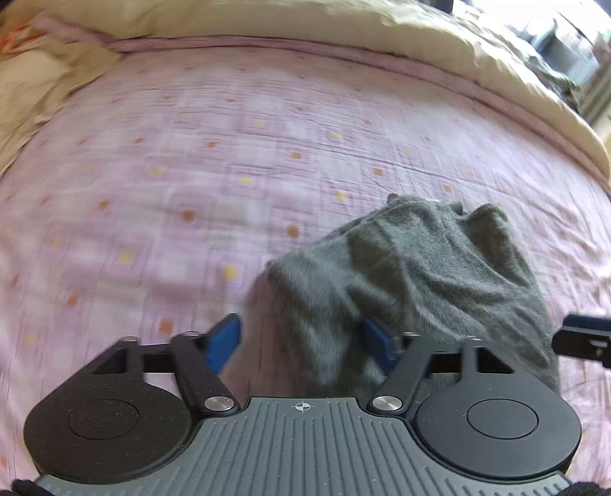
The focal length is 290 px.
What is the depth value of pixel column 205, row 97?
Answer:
around 11.2 in
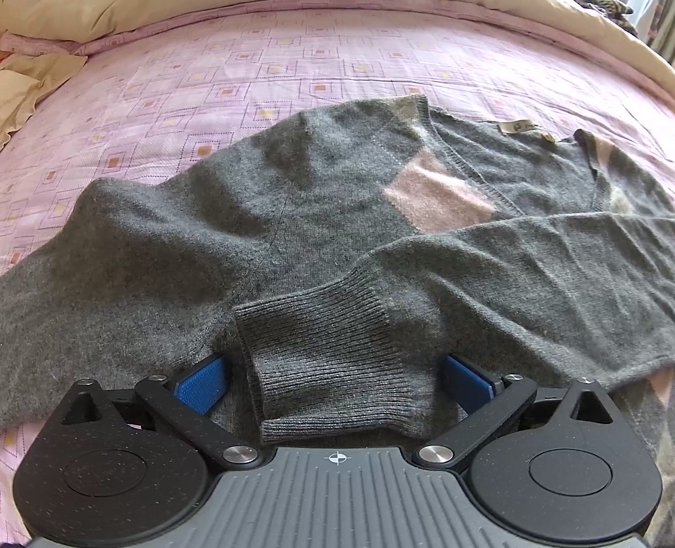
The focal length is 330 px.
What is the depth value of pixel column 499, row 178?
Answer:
around 7.8 in
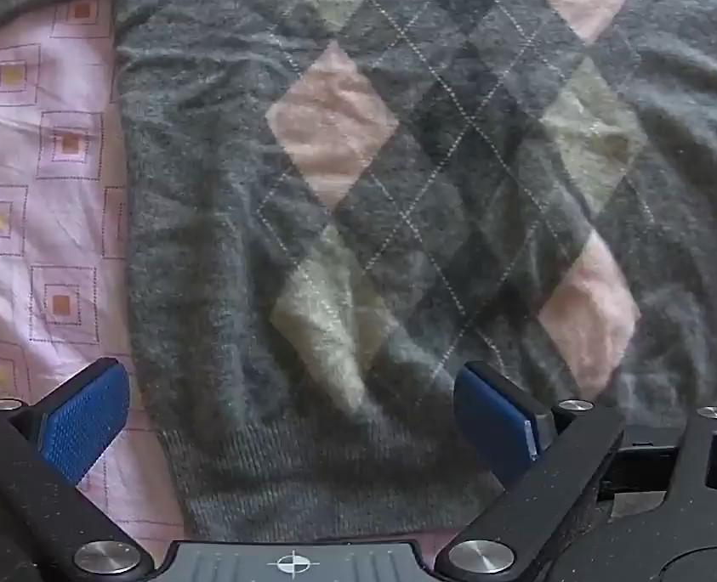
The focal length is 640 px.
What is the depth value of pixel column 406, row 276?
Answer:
around 12.1 in
